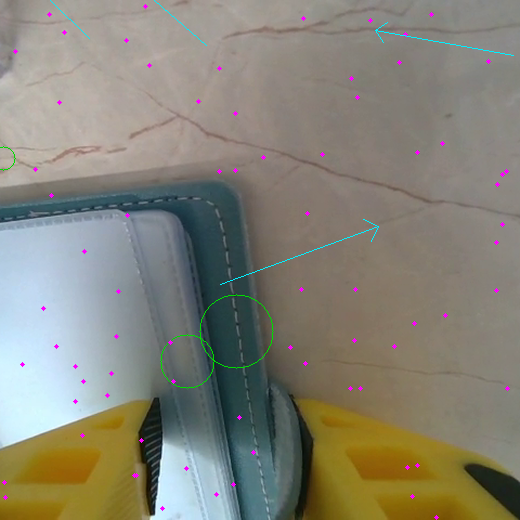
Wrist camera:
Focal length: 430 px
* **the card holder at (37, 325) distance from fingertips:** 46 mm
